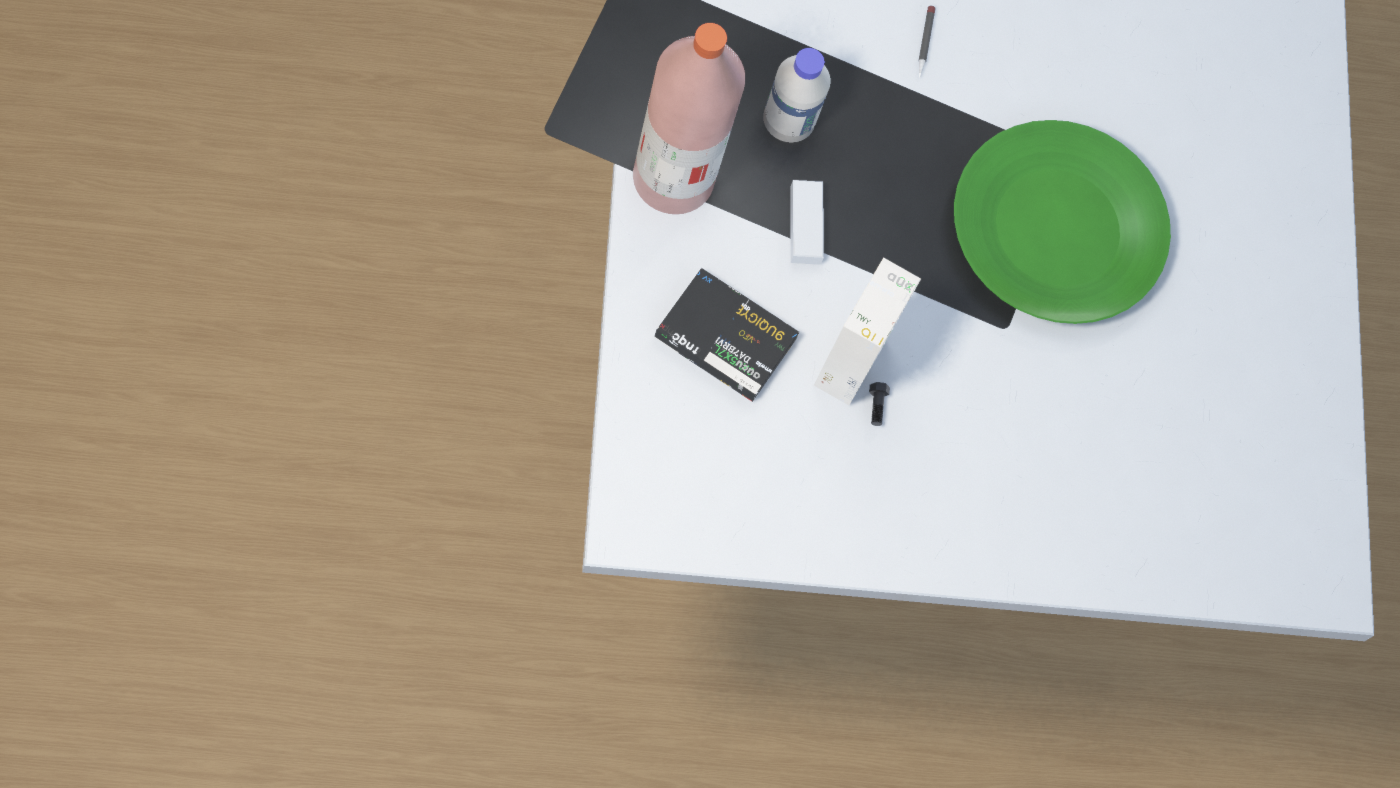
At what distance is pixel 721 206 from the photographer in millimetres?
2456

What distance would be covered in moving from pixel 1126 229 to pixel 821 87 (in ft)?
1.24

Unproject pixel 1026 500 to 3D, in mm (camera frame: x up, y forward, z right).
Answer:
(-111, 2386, 339)

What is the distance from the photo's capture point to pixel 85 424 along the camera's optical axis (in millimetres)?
3213

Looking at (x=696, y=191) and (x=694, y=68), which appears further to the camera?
(x=696, y=191)

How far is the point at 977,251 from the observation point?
8.061ft

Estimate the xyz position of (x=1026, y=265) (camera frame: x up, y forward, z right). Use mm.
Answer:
(138, 2473, 351)

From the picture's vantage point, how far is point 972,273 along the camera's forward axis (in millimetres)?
2466

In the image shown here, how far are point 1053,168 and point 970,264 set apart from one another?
0.16 m

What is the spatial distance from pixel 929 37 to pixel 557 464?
0.99 meters

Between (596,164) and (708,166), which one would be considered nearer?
(708,166)

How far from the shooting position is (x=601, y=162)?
3447mm

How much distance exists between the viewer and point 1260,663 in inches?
130.30

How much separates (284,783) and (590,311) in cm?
80.7

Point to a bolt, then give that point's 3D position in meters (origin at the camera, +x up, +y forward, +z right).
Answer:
[878, 401], at (-0.008, 2.386, 0.185)

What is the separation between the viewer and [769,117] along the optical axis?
2.47 meters

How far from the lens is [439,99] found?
3449 mm

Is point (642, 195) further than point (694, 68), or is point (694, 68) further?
point (642, 195)

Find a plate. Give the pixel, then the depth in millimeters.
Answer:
(1062,221), 2496 millimeters
